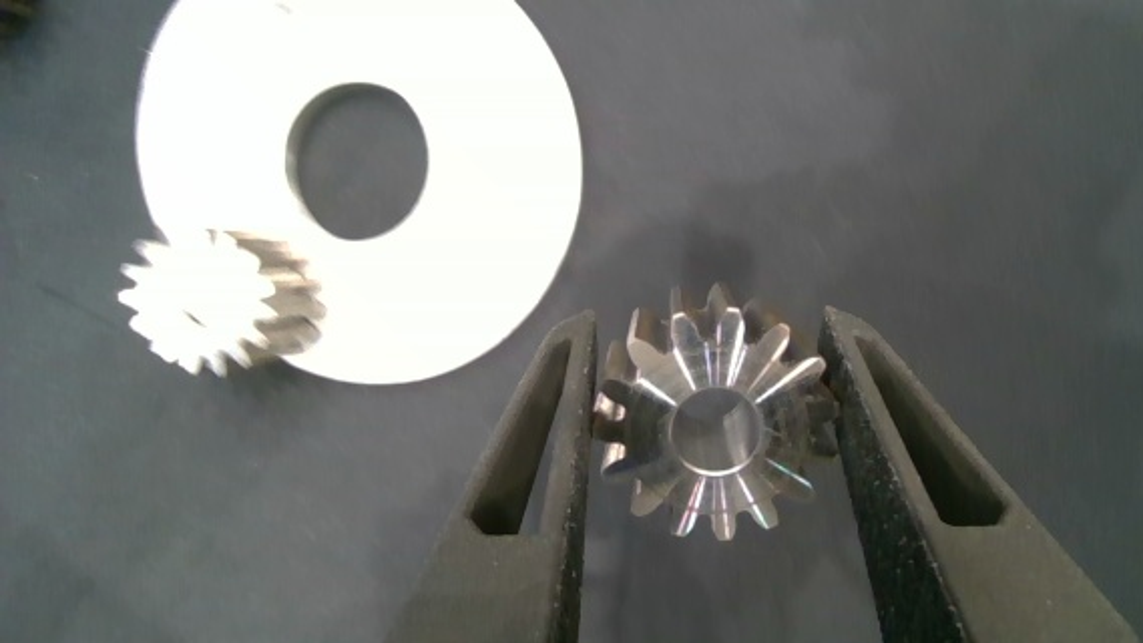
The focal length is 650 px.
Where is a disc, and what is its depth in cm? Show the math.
Location: (483, 181)
Edge pixels: (143, 191), (581, 191)
Size in the image = 581 - 143 = 438 px
True size ≈ 14.1 cm
Depth = focal length * true size / size in the image = 650 * 14.1 / 438 = 20.9 cm
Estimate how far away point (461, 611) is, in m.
0.067
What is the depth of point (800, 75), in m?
0.199
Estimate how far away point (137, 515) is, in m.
0.231
